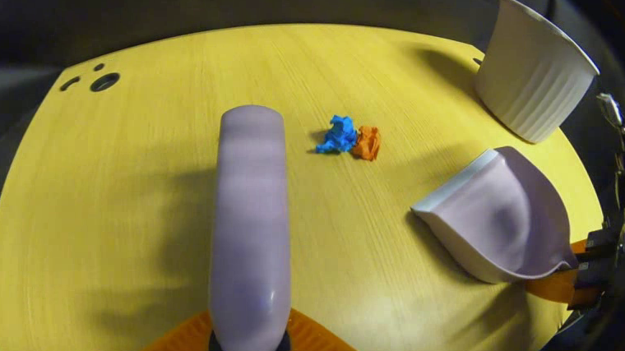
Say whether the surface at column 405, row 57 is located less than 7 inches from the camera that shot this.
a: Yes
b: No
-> b
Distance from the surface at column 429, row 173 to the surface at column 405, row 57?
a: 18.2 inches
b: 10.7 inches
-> b
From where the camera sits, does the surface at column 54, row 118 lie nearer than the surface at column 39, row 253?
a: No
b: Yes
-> a
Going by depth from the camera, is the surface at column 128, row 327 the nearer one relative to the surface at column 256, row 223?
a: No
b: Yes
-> a
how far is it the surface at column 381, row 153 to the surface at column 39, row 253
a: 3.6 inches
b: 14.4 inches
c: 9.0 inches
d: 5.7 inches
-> b
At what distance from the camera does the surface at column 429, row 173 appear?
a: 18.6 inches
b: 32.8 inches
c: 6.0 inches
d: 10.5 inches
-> d
